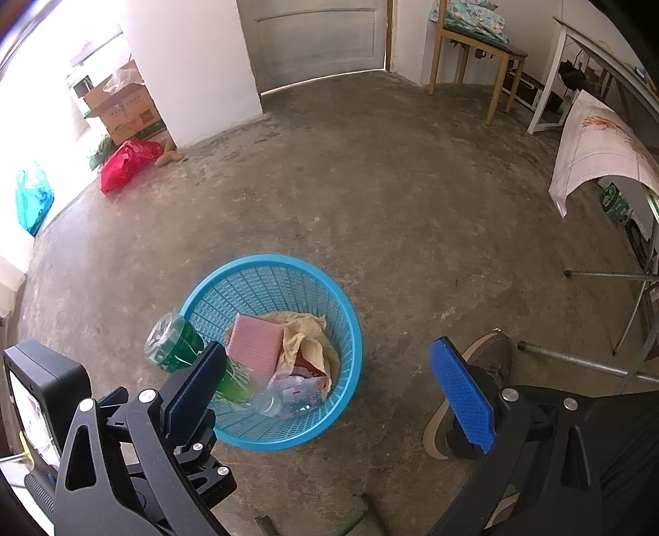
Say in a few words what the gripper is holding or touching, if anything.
Nothing; the gripper is empty.
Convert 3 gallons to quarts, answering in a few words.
12 quarts
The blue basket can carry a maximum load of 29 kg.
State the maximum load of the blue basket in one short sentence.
The blue basket can carry at most 29 kg.
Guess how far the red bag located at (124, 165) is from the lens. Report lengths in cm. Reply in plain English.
It's about 69.6 centimeters away.
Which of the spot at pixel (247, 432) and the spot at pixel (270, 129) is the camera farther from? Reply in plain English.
My answer is the spot at pixel (270, 129).
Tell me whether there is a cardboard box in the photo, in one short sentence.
Yes, there is a cardboard box in the photo.
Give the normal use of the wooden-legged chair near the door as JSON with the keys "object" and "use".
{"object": "chair", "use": "sitting on"}
